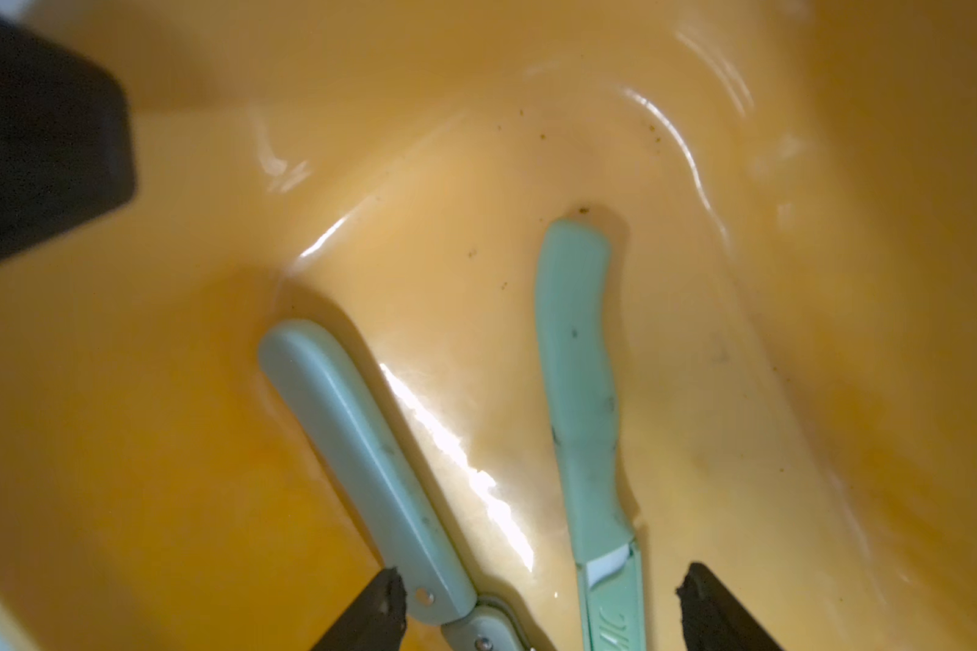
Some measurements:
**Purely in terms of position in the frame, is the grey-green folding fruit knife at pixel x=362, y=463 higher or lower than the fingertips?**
higher

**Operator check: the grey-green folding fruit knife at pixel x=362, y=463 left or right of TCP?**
left

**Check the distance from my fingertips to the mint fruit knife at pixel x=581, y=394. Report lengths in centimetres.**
4.5

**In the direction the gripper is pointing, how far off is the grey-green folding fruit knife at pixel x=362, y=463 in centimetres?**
3.1

